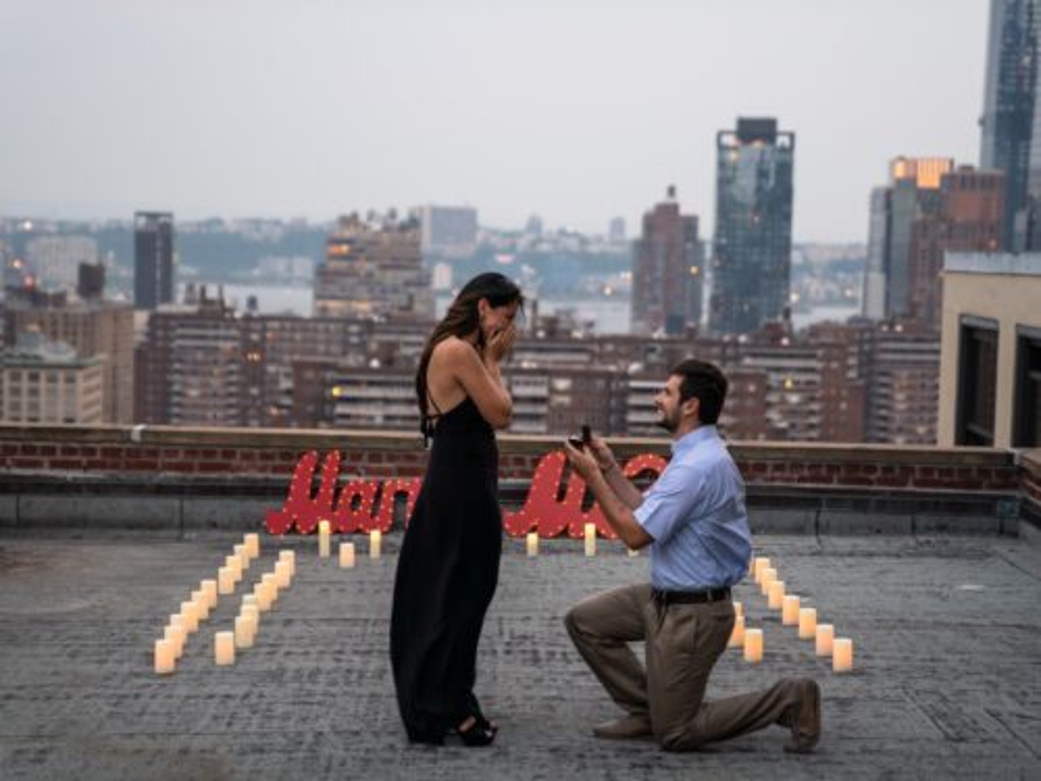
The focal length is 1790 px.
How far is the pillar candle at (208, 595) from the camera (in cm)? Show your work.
Edges: (208, 578), (209, 608)
Real size ~ 18.5 cm
Apparent size = sqrt((209 - 208)**2 + (608 - 578)**2) = 30 px
Distance from the camera = focal length * real size / apparent size = 1790 * 18.5 / 30 = 1103.8 cm
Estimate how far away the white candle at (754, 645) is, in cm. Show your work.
Edges: (753, 627), (753, 662)
Real size ~ 18.8 cm
Apparent size = 662 - 627 = 35 px
Distance from the camera = focal length * real size / apparent size = 1790 * 18.8 / 35 = 961.5 cm
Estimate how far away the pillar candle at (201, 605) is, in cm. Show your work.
Edges: (194, 590), (207, 618)
Real size ~ 18.3 cm
Apparent size = sqrt((207 - 194)**2 + (618 - 590)**2) = 31 px
Distance from the camera = focal length * real size / apparent size = 1790 * 18.3 / 31 = 1056.7 cm
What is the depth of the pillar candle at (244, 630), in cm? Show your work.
Edges: (242, 616), (246, 648)
Real size ~ 18.0 cm
Apparent size = sqrt((246 - 242)**2 + (648 - 616)**2) = 32 px
Distance from the camera = focal length * real size / apparent size = 1790 * 18.0 / 32 = 1006.9 cm
